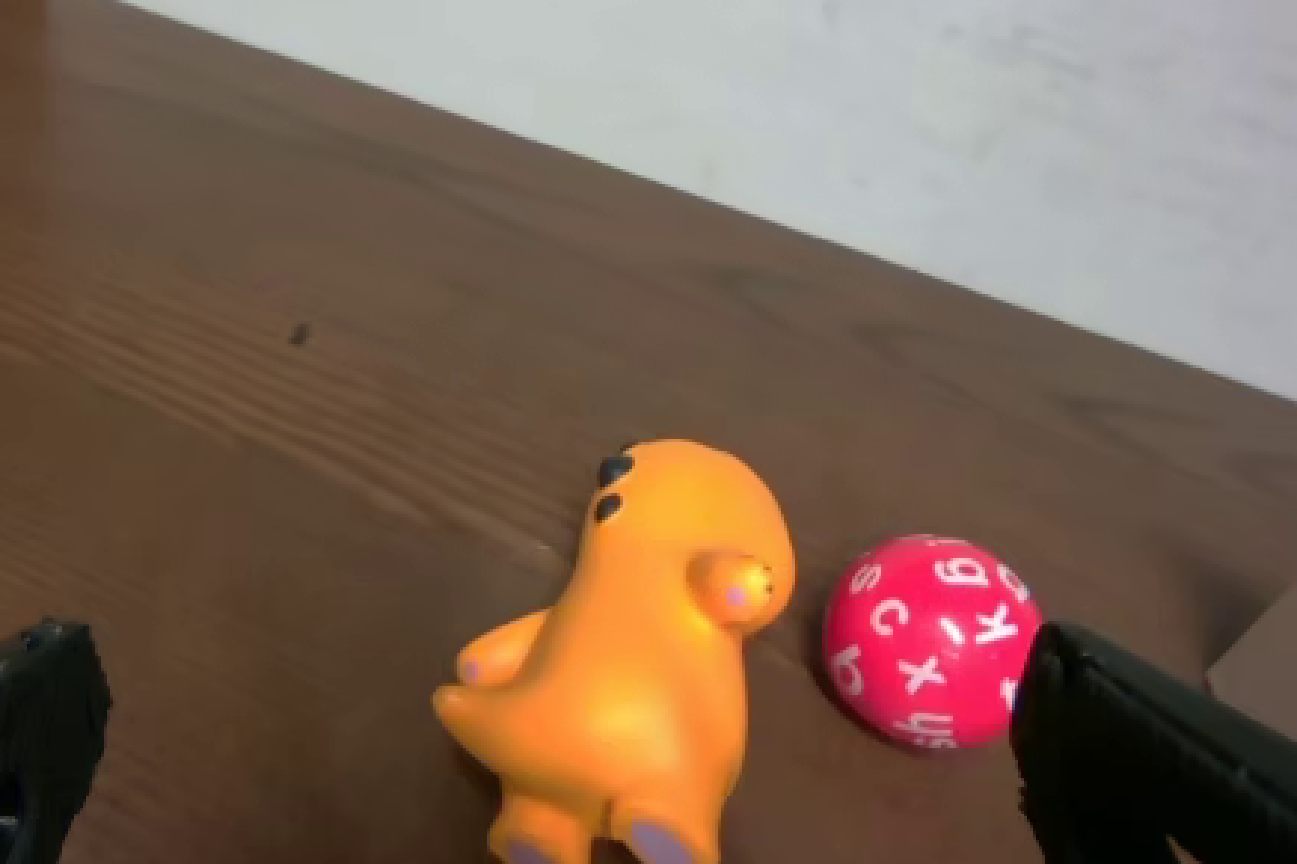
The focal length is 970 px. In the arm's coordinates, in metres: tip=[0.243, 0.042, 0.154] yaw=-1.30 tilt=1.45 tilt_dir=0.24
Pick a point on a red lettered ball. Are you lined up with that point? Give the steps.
Red lettered ball: at (936, 619)
Spot straight below the gripper: below the picture
Offset right in the picture ~ 0.146 m
Offset up in the picture ~ 0.129 m
Picture right, in the arm's axes = (cos(yaw), sin(yaw)) = (cos(-1.30), sin(-1.30)) = (0.267, -0.964)
Picture up, in the arm's axes = (-sin(yaw), cos(yaw)) = (0.964, 0.267)
Move = offset right * picture right + offset up * picture up = 0.146 * (0.267, -0.964) + 0.129 * (0.964, 0.267) = (0.163, -0.106) m
New position = tip + move = (0.243, 0.042) + (0.163, -0.106) = (0.406, -0.064) m
Distance to move = sqrt(0.163**2 + (-0.106)**2) = 0.194 m
Lined up (within 0.02 m)? 0.194 >= 0.02, so no
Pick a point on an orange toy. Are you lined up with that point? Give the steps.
Orange toy: at (601, 702)
Spot straight below the gripper: below the picture
Offset right in the picture ~ 0.039 m
Offset up in the picture ~ 0.077 m
Picture right, in the arm's axes = (cos(yaw), sin(yaw)) = (cos(-1.30), sin(-1.30)) = (0.267, -0.964)
Picture up, in the arm's axes = (-sin(yaw), cos(yaw)) = (0.964, 0.267)
Move = offset right * picture right + offset up * picture up = 0.039 * (0.267, -0.964) + 0.077 * (0.964, 0.267) = (0.085, -0.017) m
New position = tip + move = (0.243, 0.042) + (0.085, -0.017) = (0.328, 0.025) m
Distance to move = sqrt(0.085**2 + (-0.017)**2) = 0.087 m
Lined up (within 0.02 m)? 0.087 >= 0.02, so no
